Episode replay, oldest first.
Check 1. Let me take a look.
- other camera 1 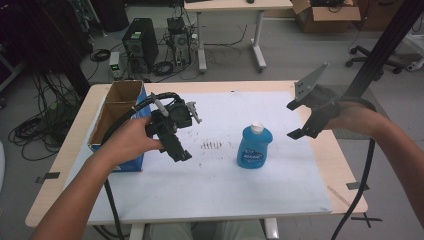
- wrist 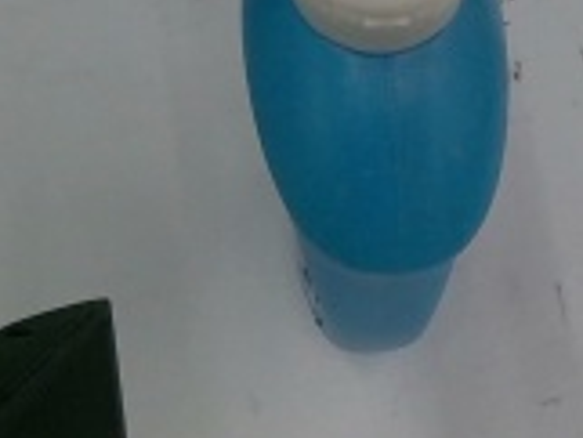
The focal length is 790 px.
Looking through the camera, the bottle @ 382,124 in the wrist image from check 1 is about 6 in away.
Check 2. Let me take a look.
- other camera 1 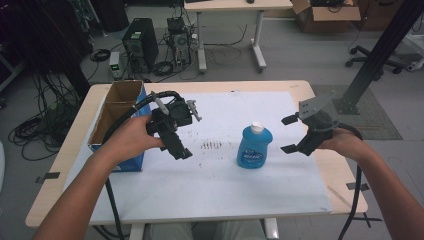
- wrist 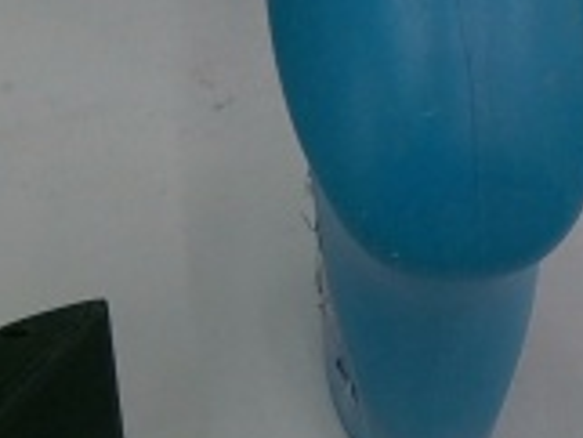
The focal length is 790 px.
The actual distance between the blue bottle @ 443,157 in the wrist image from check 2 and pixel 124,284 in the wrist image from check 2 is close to 8 in.
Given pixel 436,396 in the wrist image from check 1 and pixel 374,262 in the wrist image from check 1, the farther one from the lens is pixel 436,396 in the wrist image from check 1.
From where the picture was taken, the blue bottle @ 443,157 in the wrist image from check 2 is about 4 in away.
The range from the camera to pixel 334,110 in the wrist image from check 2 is 4 in.
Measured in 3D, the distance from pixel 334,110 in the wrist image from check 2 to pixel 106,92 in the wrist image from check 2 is 9 in.
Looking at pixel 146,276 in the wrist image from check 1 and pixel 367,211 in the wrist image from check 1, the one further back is pixel 146,276 in the wrist image from check 1.
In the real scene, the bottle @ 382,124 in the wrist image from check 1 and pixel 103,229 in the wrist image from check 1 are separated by 8 in, point to point.
